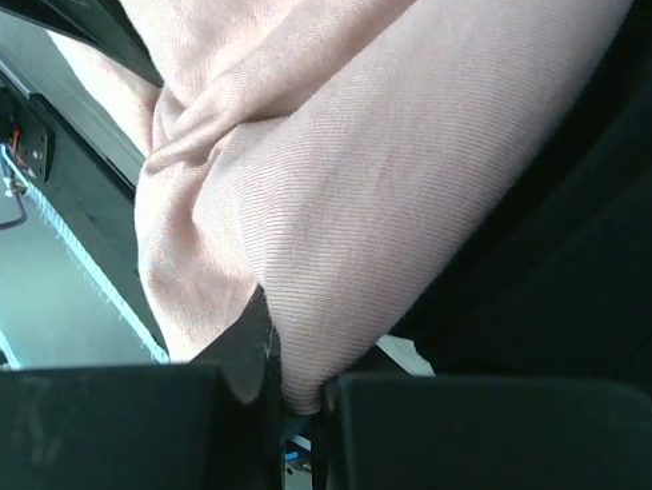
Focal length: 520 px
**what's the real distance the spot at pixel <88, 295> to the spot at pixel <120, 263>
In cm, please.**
10.0

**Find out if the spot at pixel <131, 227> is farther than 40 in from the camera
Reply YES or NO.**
NO

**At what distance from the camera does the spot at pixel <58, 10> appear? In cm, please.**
17.5

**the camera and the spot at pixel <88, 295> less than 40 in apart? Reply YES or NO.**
YES

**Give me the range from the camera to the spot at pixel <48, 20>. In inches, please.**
6.9

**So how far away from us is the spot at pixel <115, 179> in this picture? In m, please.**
0.491

